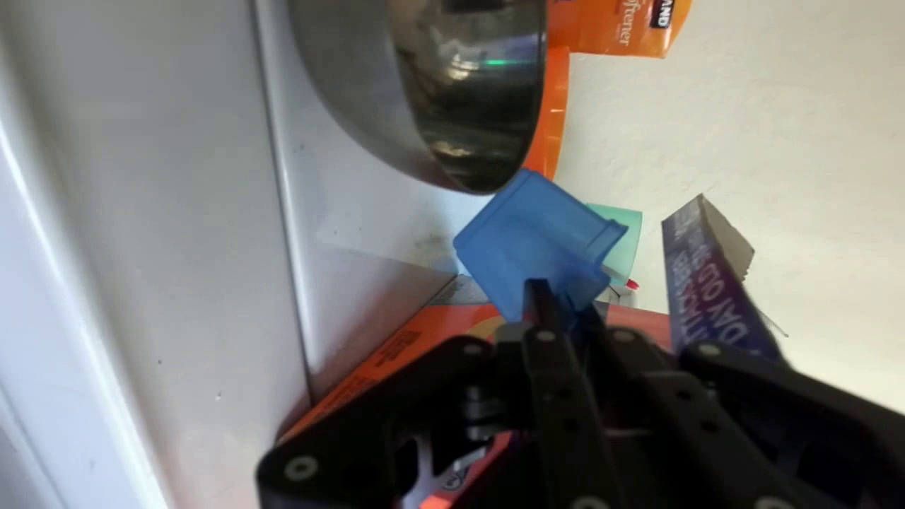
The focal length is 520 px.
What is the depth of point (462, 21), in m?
0.187
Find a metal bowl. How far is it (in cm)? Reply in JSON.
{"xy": [469, 92], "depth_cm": 19.9}
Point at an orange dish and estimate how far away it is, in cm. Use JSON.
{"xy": [556, 121], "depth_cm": 46.2}
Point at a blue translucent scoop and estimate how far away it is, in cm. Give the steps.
Pixel: (530, 244)
Endpoints: (491, 301), (586, 206)
Size in the image = sqrt((586 - 491)**2 + (301 - 206)**2) = 134 px
Actual size ~ 4.8 cm
Distance from the camera = focal length * actual size / size in the image = 520 * 4.8 / 134 = 18.6 cm
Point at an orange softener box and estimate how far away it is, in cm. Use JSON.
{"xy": [616, 27], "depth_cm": 43.4}
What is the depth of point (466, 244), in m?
0.194
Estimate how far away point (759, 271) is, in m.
0.786
